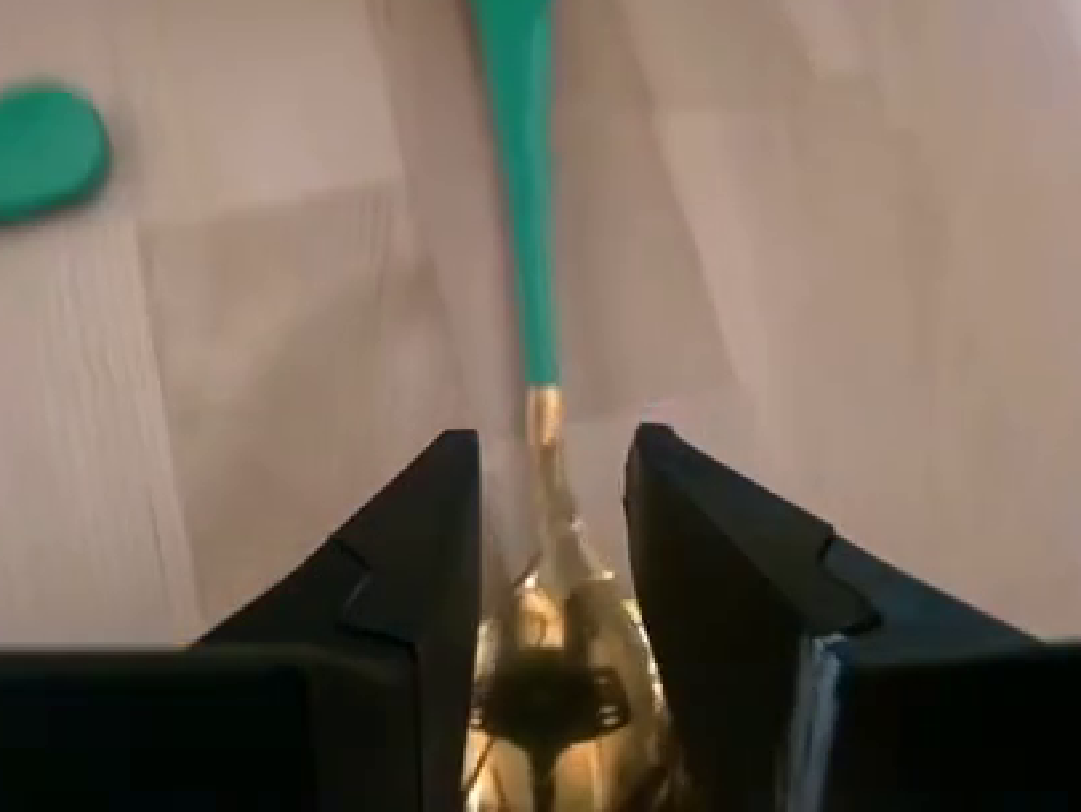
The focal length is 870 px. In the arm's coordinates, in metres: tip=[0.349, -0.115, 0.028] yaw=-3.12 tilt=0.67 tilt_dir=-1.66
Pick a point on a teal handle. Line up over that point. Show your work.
Teal handle: at (6, 158)
Where the gripper would land: (515, 507)
Error right in the picture ≈ -0.087 m
Error up in the picture ≈ 0.056 m
Picture right, in the arm's axes = (cos(yaw), sin(yaw)) = (cos(-3.12), sin(-3.12)) = (-1.000, -0.022)
Picture up, in the arm's axes = (-sin(yaw), cos(yaw)) = (0.022, -1.000)
Move = error right × picture right + error up × picture up = -0.087 × (-1.000, -0.022) + 0.056 × (0.022, -1.000) = (0.088, -0.054) m
Goal = tip + move = (0.349, -0.115) + (0.088, -0.054) = (0.437, -0.169) m
Length of the move = √(0.088² + (-0.054)²) = 0.103 m
Lined up already (within 0.02 m)? 0.103 ≥ 0.02, so no
